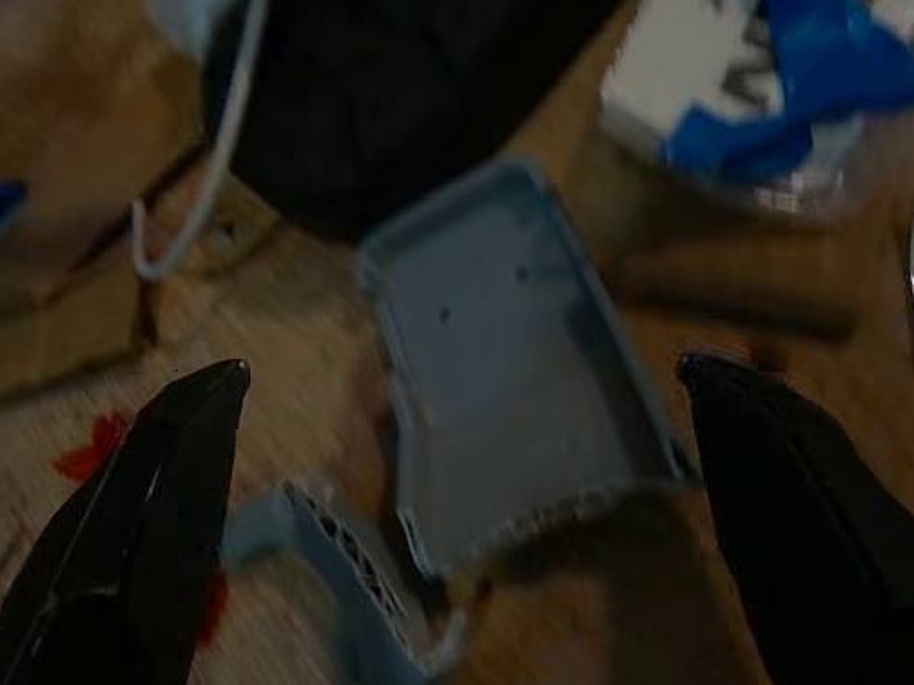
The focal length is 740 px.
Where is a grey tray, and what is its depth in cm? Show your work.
Position in the image: (510, 356)
Opposite edges: (392, 401), (616, 311)
Size in pixels = sqrt((616 - 392)^2 + (401 - 311)^2) = 241 px
True size: about 4.8 cm
Distance = focal length * true size / size in pixels = 740 * 4.8 / 241 = 14.7 cm
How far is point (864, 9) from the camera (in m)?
0.131
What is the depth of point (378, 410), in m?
0.170
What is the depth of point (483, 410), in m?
0.142
